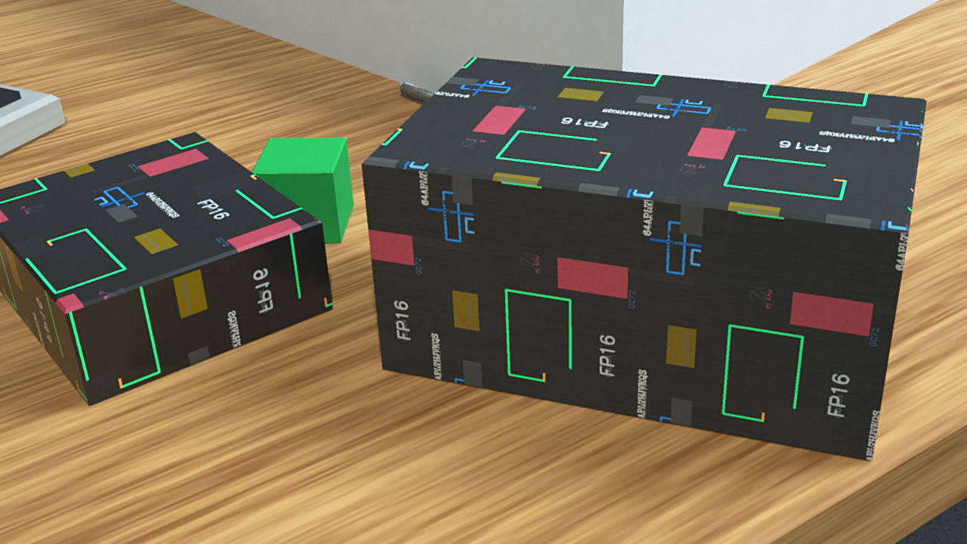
Question: How far away does pixel (914,220) sit from the point where this was shot in metres?
Answer: 0.365 meters.

Question: How far off is pixel (167,171) from whoever took this picture in metres?
Answer: 0.349 meters.

Question: What's the range from the camera to the block near (312,178) in metres?
Answer: 0.355 meters.

Question: If I drew a straight line from the box near (650,245) to the block near (312,178), how long would it be in metres?
Answer: 0.131 meters.

Question: The box near (650,245) or pixel (185,145), which one's closer?
Answer: The box near (650,245).

Question: Looking at this photo, is pixel (249,119) or pixel (691,384) farther from where the picture was taken?
Answer: Pixel (249,119).

Question: Let me know the depth of pixel (764,65). [metres]
Answer: 0.454 meters.

Question: How far into the scene is pixel (172,134), counting from the camera in metres?
Answer: 0.446 meters.

